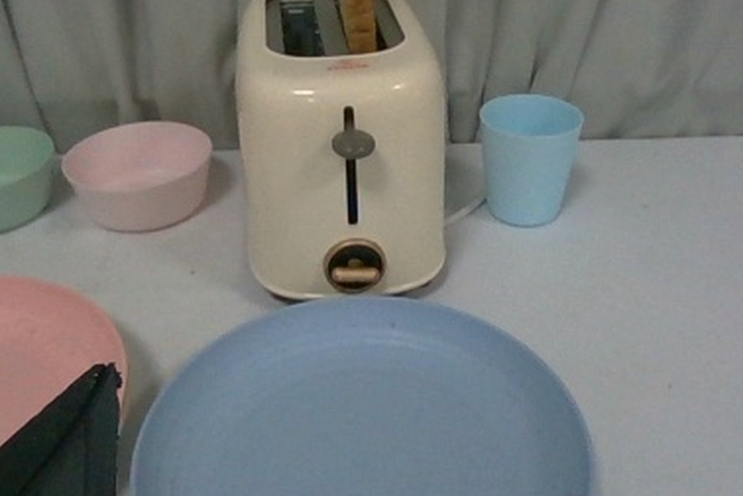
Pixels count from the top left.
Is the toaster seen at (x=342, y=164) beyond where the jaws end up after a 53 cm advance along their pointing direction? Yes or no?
No.
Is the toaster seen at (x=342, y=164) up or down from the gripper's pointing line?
Down.
